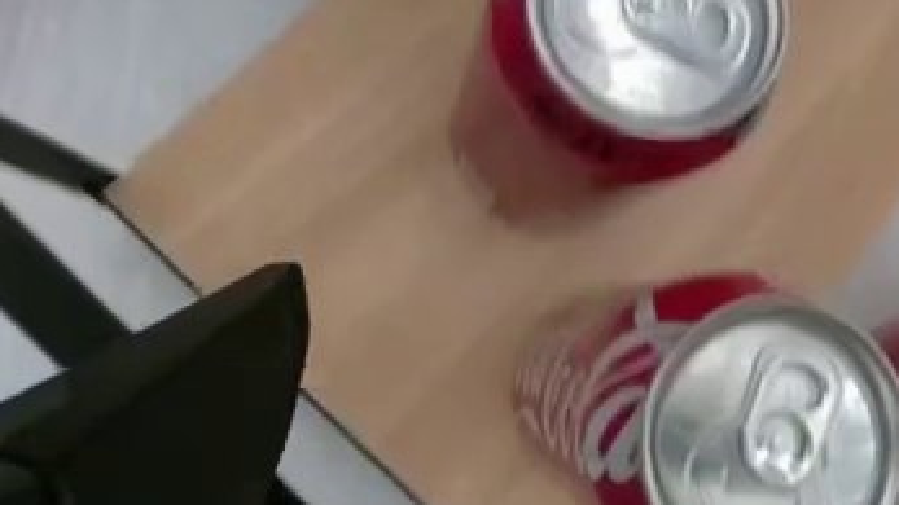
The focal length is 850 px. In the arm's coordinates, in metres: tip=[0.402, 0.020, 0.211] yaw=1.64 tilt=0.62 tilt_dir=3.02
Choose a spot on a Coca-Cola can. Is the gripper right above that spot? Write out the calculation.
Coca-Cola can: pixel (757, 444)
Where the gripper would land: (495, 358)
Offset right in the image ≈ 0.038 m
Offset up in the image ≈ -0.019 m
Image right, in the arm's axes = (cos(yaw), sin(yaw)) = (cos(1.64), sin(1.64)) = (-0.069, 0.998)
Image up, in the arm's axes = (-sin(yaw), cos(yaw)) = (-0.998, -0.069)
Move = offset right · image right + offset up · image up = 0.038 · (-0.069, 0.998) + (-0.019) · (-0.998, -0.069) = (0.016, 0.039) m
New position = tip + move = (0.402, 0.020) + (0.016, 0.039) = (0.418, 0.059) m
Distance to move = √(0.016² + 0.039²) = 0.042 m
Lined up (within 0.02 m)? 0.042 ≥ 0.02, so no
